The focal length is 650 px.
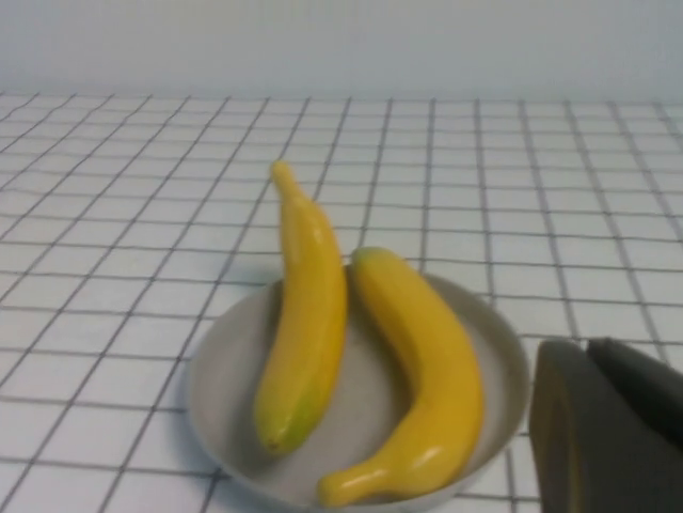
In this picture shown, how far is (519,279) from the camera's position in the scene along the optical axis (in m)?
0.461

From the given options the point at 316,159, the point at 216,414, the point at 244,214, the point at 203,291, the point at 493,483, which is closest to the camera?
the point at 493,483

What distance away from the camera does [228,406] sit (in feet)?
1.192

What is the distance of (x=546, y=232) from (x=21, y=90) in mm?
684

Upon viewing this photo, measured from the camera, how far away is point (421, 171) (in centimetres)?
61.0

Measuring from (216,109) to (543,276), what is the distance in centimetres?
46.9

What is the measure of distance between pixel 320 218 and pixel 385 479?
169 millimetres

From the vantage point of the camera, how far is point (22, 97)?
2.724 feet

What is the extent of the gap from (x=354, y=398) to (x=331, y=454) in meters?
0.041

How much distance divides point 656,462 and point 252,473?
10.71 inches

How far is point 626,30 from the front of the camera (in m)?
0.695

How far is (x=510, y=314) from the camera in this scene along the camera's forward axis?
0.429 meters

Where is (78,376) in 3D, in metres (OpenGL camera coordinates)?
(-0.157, -0.064, -0.394)

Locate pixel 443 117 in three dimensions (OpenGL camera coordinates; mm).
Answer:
(116, 171, -722)

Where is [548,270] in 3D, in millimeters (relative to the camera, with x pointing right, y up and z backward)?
(150, 0, -468)

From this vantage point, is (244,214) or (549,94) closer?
(244,214)

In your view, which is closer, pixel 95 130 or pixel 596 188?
pixel 596 188

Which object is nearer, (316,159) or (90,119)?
(316,159)

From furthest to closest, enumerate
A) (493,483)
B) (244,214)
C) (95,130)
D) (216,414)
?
(95,130) → (244,214) → (216,414) → (493,483)

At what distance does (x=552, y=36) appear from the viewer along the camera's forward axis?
0.709m

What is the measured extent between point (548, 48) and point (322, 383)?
0.549 meters

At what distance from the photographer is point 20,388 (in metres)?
0.386

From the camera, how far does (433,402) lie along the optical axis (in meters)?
0.317
